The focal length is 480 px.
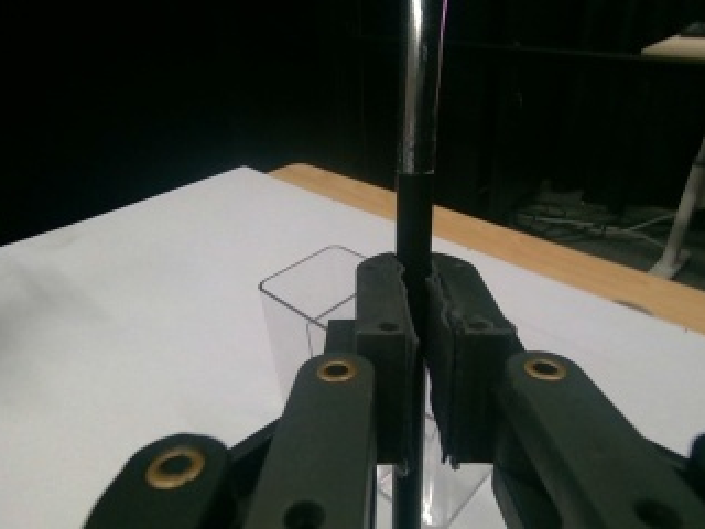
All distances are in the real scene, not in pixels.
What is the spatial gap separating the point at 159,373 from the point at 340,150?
1185 mm

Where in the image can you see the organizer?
(307, 298)

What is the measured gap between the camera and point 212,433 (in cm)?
30.8

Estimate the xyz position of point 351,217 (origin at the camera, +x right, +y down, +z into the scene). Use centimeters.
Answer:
(-0.1, -5.6, 56.9)

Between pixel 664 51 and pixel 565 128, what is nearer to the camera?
pixel 664 51

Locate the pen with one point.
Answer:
(417, 210)

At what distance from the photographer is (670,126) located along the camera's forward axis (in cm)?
177.3

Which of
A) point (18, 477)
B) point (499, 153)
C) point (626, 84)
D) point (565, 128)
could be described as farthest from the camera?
point (565, 128)

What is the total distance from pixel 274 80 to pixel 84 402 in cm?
97.5

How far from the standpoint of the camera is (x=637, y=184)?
1942 millimetres

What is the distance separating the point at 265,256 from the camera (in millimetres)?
499

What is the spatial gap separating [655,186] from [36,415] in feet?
7.17

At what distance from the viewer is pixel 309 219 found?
569 mm

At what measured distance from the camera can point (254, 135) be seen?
45.06 inches

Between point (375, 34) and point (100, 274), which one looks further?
point (375, 34)

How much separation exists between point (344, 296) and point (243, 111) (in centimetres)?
91.2

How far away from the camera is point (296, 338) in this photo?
257 millimetres

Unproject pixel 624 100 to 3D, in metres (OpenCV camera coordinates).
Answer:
(1.070, -0.646, 1.829)

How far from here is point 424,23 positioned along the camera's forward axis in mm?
85
